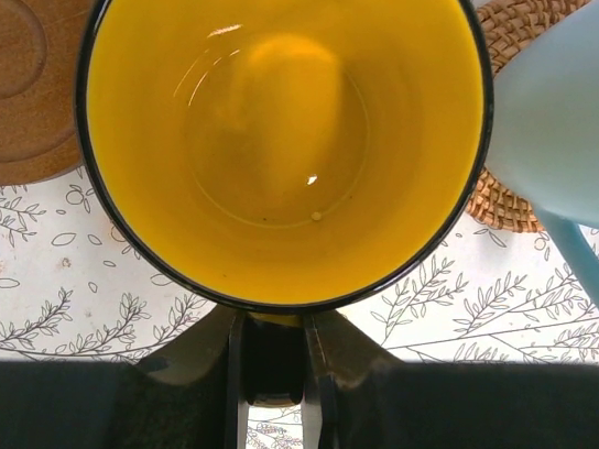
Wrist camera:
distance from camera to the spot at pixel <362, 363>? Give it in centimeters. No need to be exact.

That's 8 cm.

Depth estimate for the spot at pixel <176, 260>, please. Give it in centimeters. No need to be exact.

The camera is 10 cm from the spot at pixel <176, 260>.

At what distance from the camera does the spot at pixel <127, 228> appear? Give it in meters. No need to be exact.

About 0.09 m.

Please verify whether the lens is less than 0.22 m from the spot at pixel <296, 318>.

yes

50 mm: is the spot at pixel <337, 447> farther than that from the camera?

yes

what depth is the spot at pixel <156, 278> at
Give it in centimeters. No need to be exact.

Maybe 19 cm.

